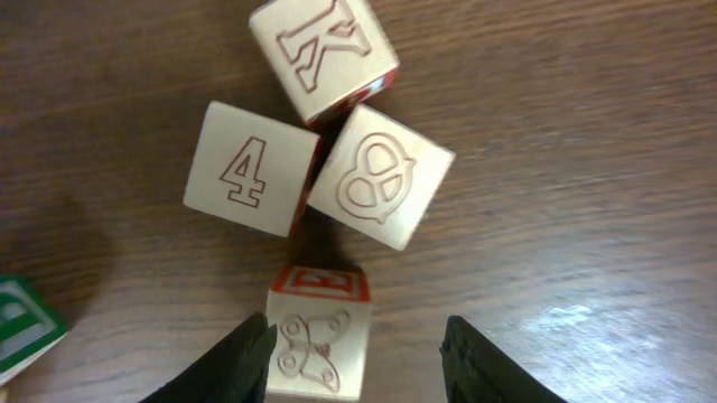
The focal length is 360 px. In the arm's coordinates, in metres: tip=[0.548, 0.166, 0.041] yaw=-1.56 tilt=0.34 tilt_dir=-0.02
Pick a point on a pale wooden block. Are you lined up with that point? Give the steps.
Pale wooden block: at (254, 156)
Going straight down, the gripper lands at: (354, 317)
Gap right in the picture ~ -0.028 m
Gap up in the picture ~ 0.046 m
Picture right, in the arm's axes = (cos(yaw), sin(yaw)) = (cos(-1.56), sin(-1.56)) = (0.011, -1.000)
Picture up, in the arm's axes = (-sin(yaw), cos(yaw)) = (1.000, 0.011)
Move = gap right * picture right + gap up * picture up = -0.028 * (0.011, -1.000) + 0.046 * (1.000, 0.011) = (0.046, 0.029) m
Goal = tip + move = (0.548, 0.166) + (0.046, 0.029) = (0.594, 0.195) m
Length of the move = sqrt(0.046**2 + 0.029**2) = 0.054 m
Lined up (within 0.02 m)? 0.054 >= 0.02, so no
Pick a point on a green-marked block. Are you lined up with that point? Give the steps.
Green-marked block: at (34, 329)
Going straight down, the gripper lands at: (354, 317)
Gap right in the picture ~ -0.113 m
Gap up in the picture ~ -0.014 m
Picture right, in the arm's axes = (cos(yaw), sin(yaw)) = (cos(-1.56), sin(-1.56)) = (0.011, -1.000)
Picture up, in the arm's axes = (-sin(yaw), cos(yaw)) = (1.000, 0.011)
Move = gap right * picture right + gap up * picture up = -0.113 * (0.011, -1.000) + (-0.014) * (1.000, 0.011) = (-0.015, 0.113) m
Goal = tip + move = (0.548, 0.166) + (-0.015, 0.113) = (0.533, 0.279) m
Length of the move = sqrt((-0.015)**2 + 0.113**2) = 0.114 m
Lined up (within 0.02 m)? 0.114 >= 0.02, so no
